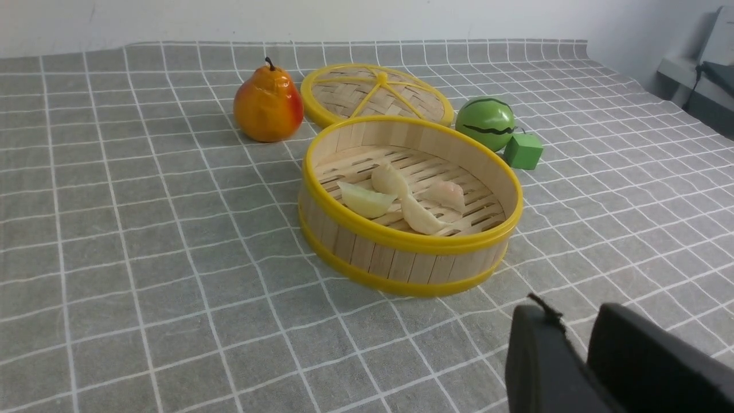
camera-to-spot at pixel [672, 114] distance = 104.1 cm
Distance (the round bamboo steamer basket seen at [401, 252], the spot at pixel [395, 259]) = 1.0 cm
range the spot at pixel [619, 190] to the spot at pixel [307, 335] = 52.5 cm
